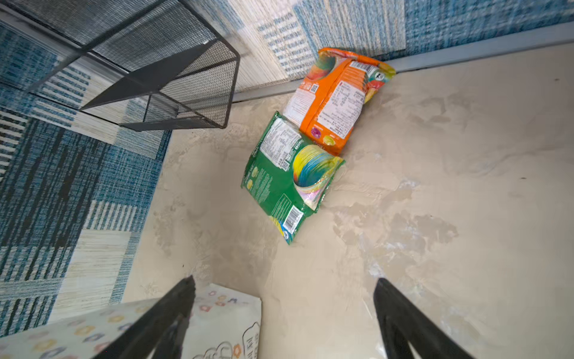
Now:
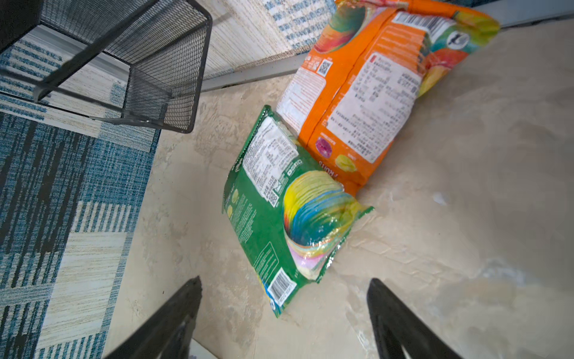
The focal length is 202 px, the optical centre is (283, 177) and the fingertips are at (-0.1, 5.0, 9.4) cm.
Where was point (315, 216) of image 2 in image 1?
[314, 167]
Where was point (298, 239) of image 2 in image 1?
[304, 184]
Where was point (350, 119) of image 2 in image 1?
[330, 115]
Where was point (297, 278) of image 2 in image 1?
[304, 209]
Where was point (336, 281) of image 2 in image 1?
[326, 212]
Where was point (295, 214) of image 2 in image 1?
[301, 170]
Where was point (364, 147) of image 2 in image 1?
[339, 130]
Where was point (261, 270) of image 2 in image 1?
[278, 213]
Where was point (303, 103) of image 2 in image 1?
[302, 108]
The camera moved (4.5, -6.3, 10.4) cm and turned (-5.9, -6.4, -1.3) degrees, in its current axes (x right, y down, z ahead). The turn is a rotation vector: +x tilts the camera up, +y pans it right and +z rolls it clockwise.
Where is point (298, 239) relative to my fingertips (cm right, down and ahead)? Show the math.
Match in image 1: (304, 184)
Lens distortion: small
Without the rotation = (304, 184) rotated by (5.9, 6.4, 1.3) degrees = (327, 164)
Disparity in y = 164 - 239 = -75 px
Pixels from centre = 164 - 177 = -13 px
Depth = (focal length * move down - pixels from centre * move ahead) / disparity = (202 * (-6.3) - (-13) * 10.4) / (-75) = (-1272.6 - (-135.2)) / (-75) = -1137.4 / (-75) = 15.2 cm
Right of the camera ~ 1.1 cm
Down from the camera ~ 4.4 cm
From the fingertips = (right, down, depth) - fingertips = (1.1, 4.4, 15.2) - (-0.1, 5.0, 9.4) = (1.2, -0.6, 5.8) cm
Between the fingers? no
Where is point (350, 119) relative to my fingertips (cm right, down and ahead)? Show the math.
Match in image 1: (330, 115)
Lens distortion: small, but non-square pixels can throw off triangulation
Depth ~ 15.4 cm
Right of the camera ~ 5.1 cm
Down from the camera ~ -4.1 cm
From the fingertips = (right, down, depth) - fingertips = (5.1, -4.1, 15.4) - (-0.1, 5.0, 9.4) = (5.2, -9.1, 6.0) cm
Between the fingers? no
